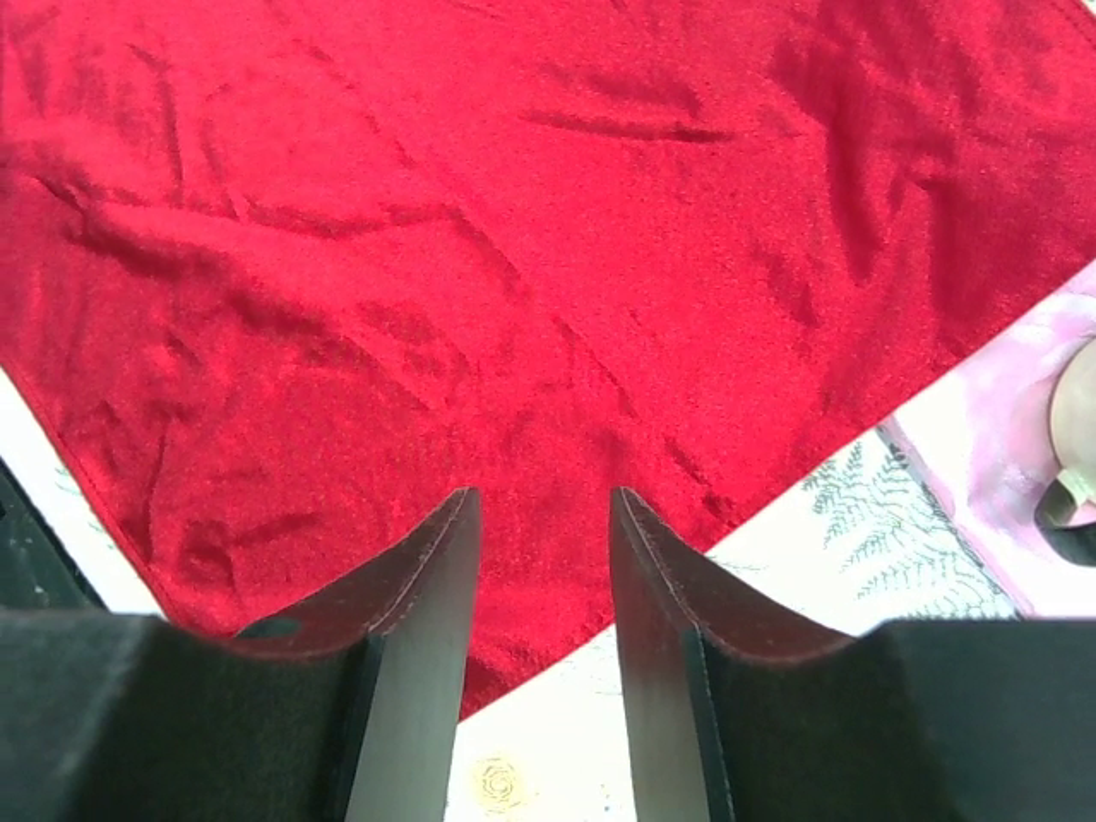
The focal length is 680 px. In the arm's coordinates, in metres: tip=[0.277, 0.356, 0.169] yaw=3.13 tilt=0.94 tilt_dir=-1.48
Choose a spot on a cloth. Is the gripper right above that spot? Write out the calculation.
Cloth: at (348, 261)
Where the gripper would land: (597, 480)
Offset right in the image ≈ -0.115 m
Offset up in the image ≈ 0.103 m
Image right, in the arm's axes = (cos(yaw), sin(yaw)) = (cos(3.13), sin(3.13)) = (-1.000, 0.012)
Image up, in the arm's axes = (-sin(yaw), cos(yaw)) = (-0.012, -1.000)
Move = offset right × image right + offset up × image up = -0.115 × (-1.000, 0.012) + 0.103 × (-0.012, -1.000) = (0.114, -0.104) m
Goal = tip + move = (0.277, 0.356) + (0.114, -0.104) = (0.391, 0.252) m
Distance to move = √(0.114² + (-0.104)²) = 0.154 m
Lined up (within 0.02 m)? 0.154 ≥ 0.02, so no
